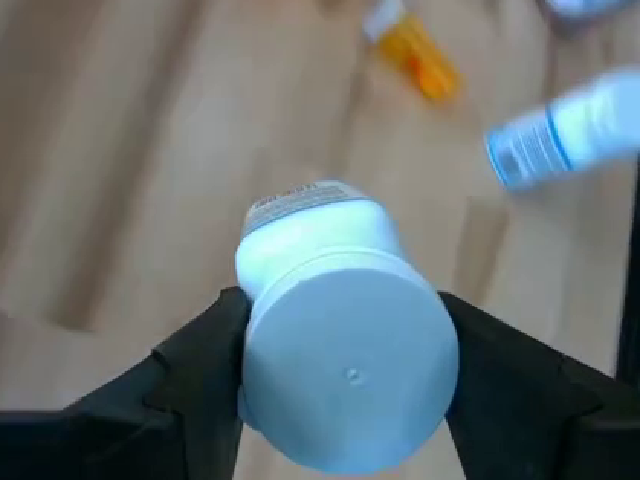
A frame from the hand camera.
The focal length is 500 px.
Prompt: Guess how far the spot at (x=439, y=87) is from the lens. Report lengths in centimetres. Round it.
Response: Close to 30 centimetres.

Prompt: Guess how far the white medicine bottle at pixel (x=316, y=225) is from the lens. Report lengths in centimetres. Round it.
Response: Close to 11 centimetres.

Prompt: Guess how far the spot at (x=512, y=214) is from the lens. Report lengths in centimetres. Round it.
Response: Close to 33 centimetres.

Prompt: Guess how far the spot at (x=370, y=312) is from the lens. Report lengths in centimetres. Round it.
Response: Close to 9 centimetres.

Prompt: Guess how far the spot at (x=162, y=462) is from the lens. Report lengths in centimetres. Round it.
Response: Close to 5 centimetres.

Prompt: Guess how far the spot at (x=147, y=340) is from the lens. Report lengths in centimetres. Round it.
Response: Close to 24 centimetres.

